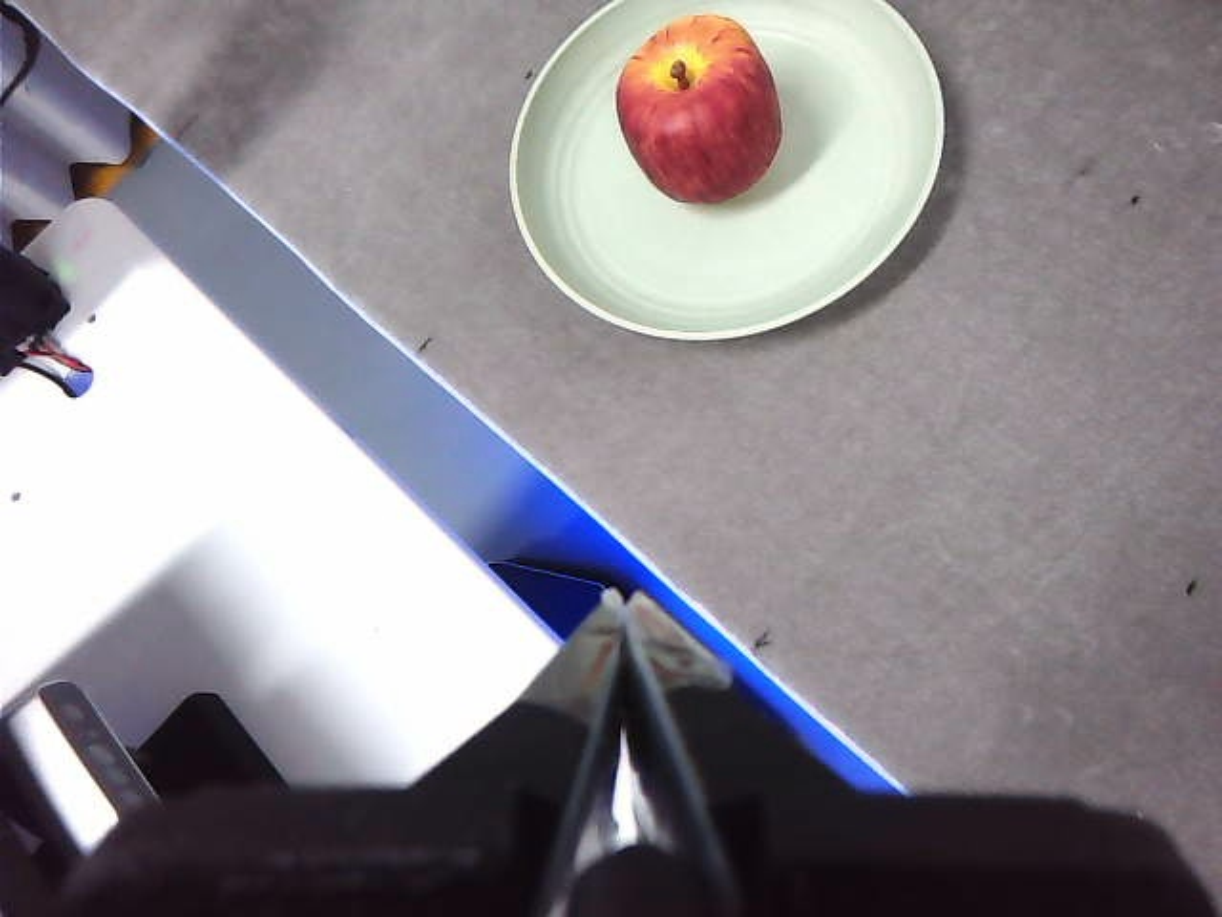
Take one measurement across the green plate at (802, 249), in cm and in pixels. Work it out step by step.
Real size: about 20.2 cm
Opposite edges: (510, 170), (938, 170)
Size in the image = 938 - 510 = 428 px
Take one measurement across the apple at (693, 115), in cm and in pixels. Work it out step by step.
Real size: about 6.8 cm
Opposite edges: (630, 151), (771, 71)
Size in the image = sqrt((771 - 630)^2 + (151 - 71)^2) = 162 px
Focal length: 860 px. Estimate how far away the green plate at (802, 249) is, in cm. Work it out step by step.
Depth = focal length * real size / size in the image = 860 * 20.2 / 428 = 40.6 cm
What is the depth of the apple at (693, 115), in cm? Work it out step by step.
Depth = focal length * real size / size in the image = 860 * 6.8 / 162 = 36.1 cm
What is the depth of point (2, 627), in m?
0.442
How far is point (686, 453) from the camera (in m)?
0.389
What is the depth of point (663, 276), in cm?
41.2
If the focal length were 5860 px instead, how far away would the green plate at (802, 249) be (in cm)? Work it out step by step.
Depth = focal length * real size / size in the image = 5860 * 20.2 / 428 = 276.6 cm
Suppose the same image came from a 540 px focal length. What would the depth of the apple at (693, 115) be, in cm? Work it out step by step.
Depth = focal length * real size / size in the image = 540 * 6.8 / 162 = 22.7 cm
